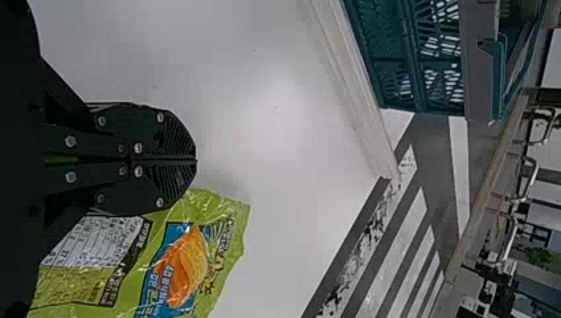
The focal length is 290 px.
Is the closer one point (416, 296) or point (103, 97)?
point (103, 97)

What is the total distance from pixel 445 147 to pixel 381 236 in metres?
1.524

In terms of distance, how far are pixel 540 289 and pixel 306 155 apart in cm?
1474.4

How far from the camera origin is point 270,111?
0.296 metres

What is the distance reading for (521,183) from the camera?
8.051 metres

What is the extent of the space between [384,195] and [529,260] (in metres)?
12.758

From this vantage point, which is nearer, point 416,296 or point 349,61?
point 349,61

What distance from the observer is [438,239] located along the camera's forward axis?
13.969 feet

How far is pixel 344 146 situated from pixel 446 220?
4.688 m

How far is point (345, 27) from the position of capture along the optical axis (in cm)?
29.0

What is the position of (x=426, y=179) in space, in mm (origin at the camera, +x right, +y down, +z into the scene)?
(1568, 241, 3169)

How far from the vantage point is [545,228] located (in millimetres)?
11019

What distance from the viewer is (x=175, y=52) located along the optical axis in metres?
0.215

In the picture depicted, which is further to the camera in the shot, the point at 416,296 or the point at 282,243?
the point at 416,296

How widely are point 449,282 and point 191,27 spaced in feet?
21.535

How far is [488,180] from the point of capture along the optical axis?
5776mm

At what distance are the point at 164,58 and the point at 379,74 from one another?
0.286 meters

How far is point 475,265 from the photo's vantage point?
5712 mm

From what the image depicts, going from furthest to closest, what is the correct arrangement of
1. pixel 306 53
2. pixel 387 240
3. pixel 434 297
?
pixel 434 297, pixel 387 240, pixel 306 53

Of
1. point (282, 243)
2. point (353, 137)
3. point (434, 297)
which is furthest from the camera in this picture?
point (434, 297)

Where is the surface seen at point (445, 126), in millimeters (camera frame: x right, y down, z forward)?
(1787, -349, 3189)

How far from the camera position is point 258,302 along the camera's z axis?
35.3 cm

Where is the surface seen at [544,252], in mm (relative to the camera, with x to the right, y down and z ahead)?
(9857, 3596, 10847)
